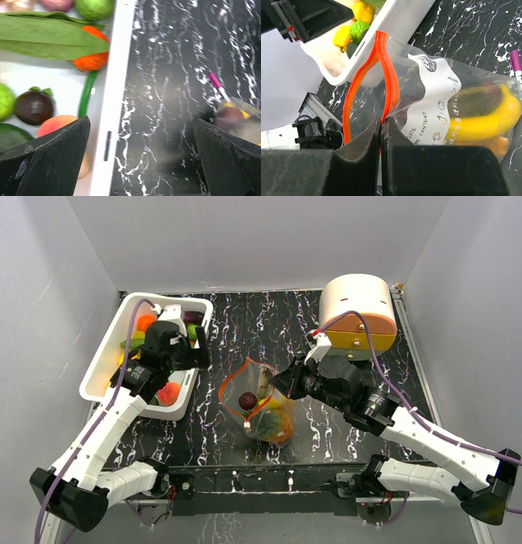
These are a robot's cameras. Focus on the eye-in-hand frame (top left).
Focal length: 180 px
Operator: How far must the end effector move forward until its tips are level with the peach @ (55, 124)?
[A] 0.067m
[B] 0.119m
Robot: [A] 0.067m
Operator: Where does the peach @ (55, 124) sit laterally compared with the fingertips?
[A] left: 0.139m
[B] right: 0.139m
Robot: [A] left: 0.139m
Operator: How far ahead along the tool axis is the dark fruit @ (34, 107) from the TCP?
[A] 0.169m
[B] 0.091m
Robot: [B] 0.091m
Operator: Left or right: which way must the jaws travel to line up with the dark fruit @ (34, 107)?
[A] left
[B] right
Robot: [A] left
